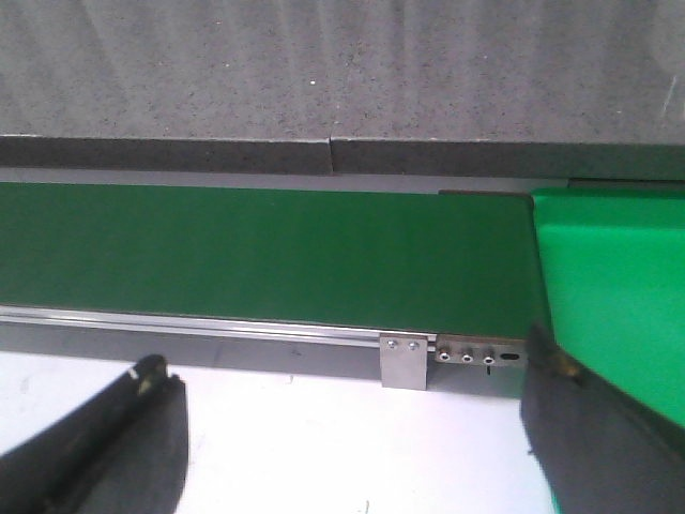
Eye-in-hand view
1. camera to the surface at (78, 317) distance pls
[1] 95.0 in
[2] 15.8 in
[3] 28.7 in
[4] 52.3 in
[2]
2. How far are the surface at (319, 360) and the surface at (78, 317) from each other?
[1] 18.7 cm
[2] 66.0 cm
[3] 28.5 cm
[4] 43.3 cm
[1]
